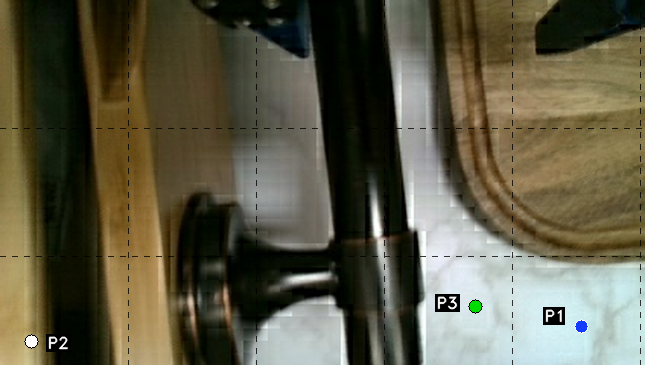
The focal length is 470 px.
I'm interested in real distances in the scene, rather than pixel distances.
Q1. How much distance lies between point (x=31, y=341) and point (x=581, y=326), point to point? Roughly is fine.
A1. approx. 0.22 meters

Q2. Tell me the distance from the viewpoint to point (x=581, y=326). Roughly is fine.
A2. approx. 0.22 meters

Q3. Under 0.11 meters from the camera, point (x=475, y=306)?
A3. no

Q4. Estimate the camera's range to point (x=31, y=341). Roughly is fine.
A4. approx. 0.08 meters

